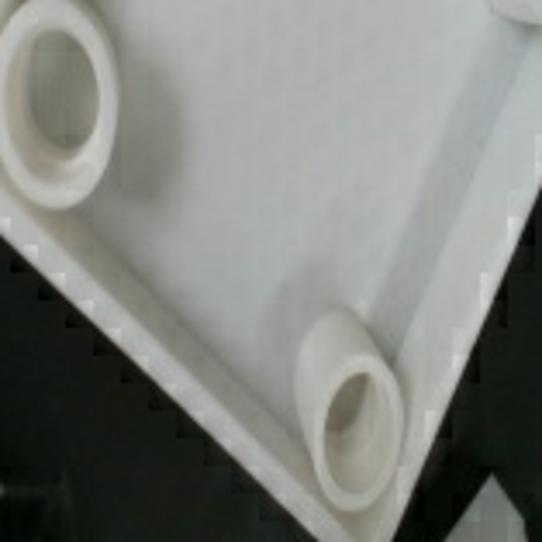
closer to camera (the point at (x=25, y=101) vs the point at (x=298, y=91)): the point at (x=25, y=101)
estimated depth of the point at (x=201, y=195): 0.185 m
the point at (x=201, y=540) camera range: 0.207 m
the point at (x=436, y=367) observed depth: 0.193 m
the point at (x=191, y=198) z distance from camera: 0.184 m
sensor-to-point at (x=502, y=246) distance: 0.185 m
